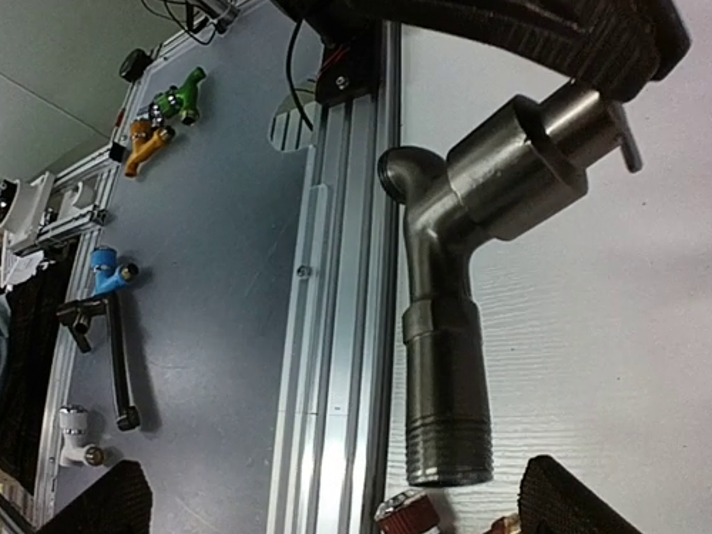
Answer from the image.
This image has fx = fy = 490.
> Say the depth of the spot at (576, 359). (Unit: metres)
0.293 metres.
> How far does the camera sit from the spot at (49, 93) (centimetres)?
144.3 centimetres.
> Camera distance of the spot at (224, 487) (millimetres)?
408 millimetres.
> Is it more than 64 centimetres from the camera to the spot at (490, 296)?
No.
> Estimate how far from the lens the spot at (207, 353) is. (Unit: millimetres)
475 millimetres.
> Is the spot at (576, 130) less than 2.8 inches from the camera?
No.
